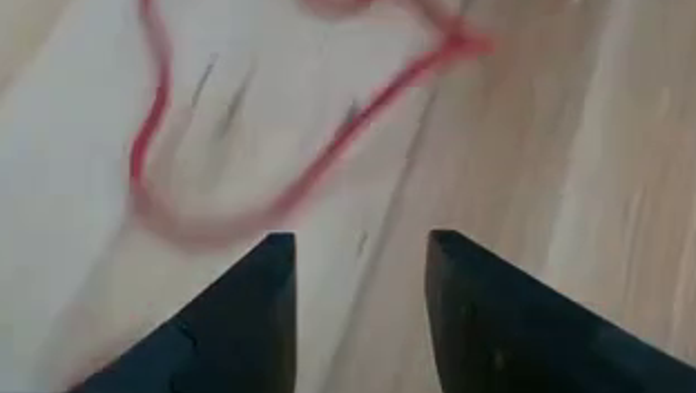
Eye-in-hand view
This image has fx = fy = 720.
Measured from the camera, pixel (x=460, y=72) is 0.173m away.
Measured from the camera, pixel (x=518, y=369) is 0.076m away.
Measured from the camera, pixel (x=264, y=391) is 0.068m away.
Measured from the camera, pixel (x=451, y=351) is 0.095m away.
